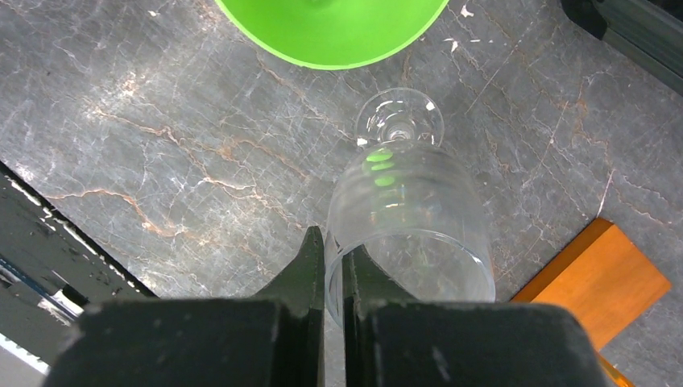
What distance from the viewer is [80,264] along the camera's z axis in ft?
0.955

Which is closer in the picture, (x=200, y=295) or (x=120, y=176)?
(x=120, y=176)

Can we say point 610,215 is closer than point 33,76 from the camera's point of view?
No

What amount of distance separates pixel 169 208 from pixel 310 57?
0.735ft

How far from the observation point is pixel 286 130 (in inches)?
10.91

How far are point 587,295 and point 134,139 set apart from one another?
440 millimetres

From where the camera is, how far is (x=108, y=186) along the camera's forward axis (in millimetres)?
274

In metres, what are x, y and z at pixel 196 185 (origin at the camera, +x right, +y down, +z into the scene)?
(-0.117, -0.008, 0.283)

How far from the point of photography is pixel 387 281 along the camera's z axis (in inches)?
3.49

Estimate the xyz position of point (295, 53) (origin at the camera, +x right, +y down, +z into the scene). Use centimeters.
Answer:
(-1.4, -4.5, 11.2)

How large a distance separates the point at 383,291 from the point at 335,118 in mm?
215

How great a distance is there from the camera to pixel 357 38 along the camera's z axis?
0.132m

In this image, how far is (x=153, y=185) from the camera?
27.8 cm

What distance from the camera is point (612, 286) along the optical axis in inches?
13.73

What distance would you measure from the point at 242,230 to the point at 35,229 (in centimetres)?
16.2

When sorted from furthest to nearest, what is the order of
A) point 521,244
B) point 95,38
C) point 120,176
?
point 521,244, point 120,176, point 95,38

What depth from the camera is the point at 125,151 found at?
0.267 metres

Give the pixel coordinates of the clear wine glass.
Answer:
[411, 218]
